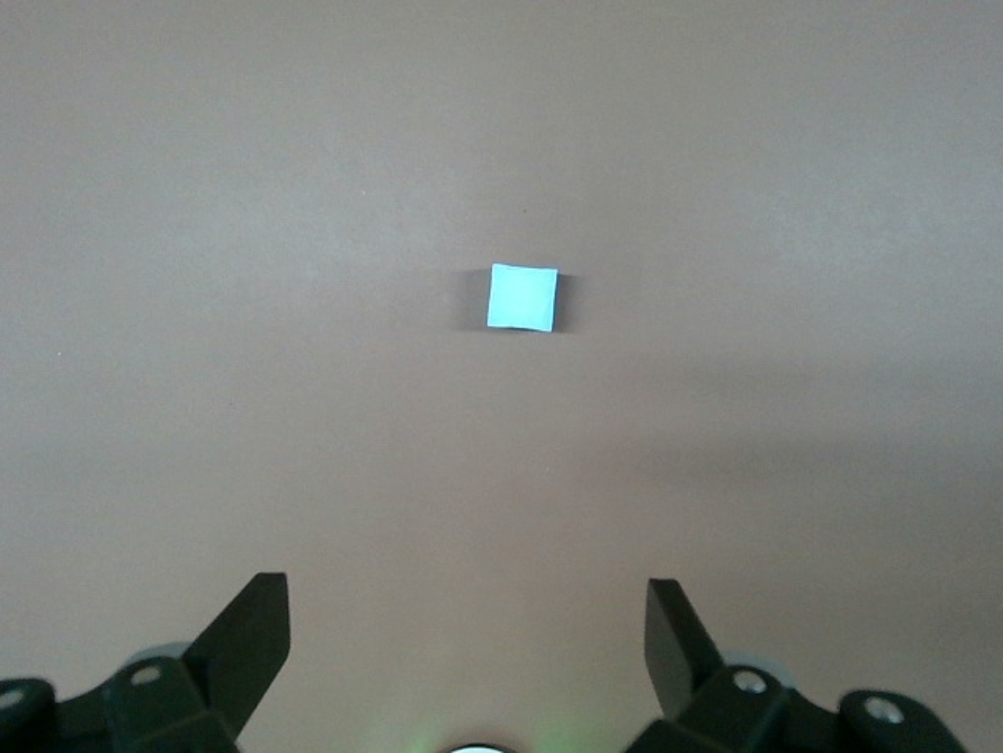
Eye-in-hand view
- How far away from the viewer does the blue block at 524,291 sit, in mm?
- 569 millimeters
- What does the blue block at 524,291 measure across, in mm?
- 59 millimeters
